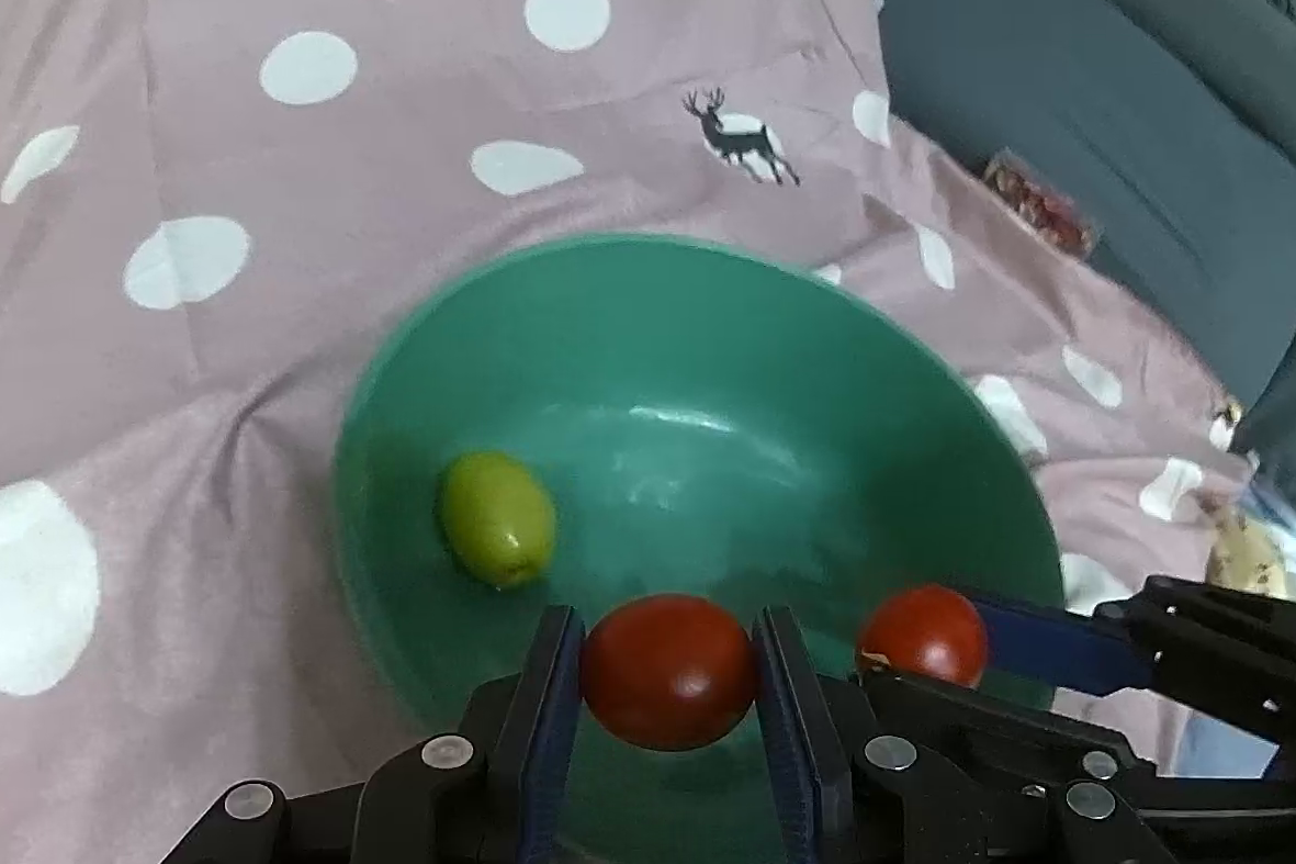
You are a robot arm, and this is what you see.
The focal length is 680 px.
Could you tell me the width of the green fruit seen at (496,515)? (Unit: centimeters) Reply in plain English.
Best guess: 3.5 cm.
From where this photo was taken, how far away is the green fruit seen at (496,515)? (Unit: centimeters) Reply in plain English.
Roughly 19.9 cm.
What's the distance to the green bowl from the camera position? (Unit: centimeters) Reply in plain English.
27.5 cm from the camera.
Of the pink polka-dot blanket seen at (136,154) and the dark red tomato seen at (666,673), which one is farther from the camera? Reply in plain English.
Farther: the pink polka-dot blanket
